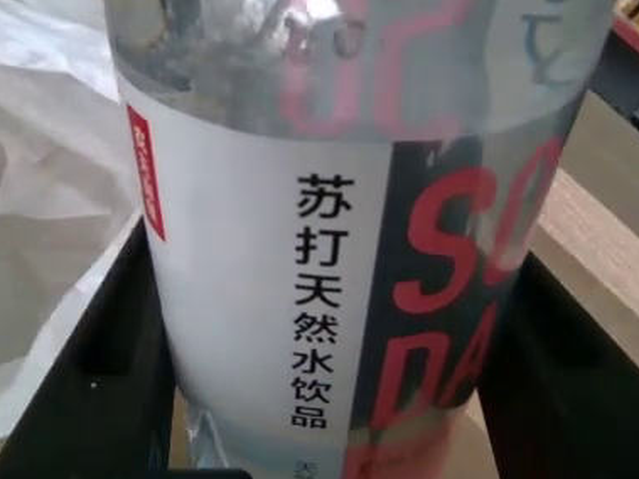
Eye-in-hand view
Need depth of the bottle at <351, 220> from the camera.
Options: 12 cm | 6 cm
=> 6 cm
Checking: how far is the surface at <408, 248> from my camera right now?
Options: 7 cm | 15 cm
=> 7 cm
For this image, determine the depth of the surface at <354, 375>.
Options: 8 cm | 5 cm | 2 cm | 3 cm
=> 8 cm
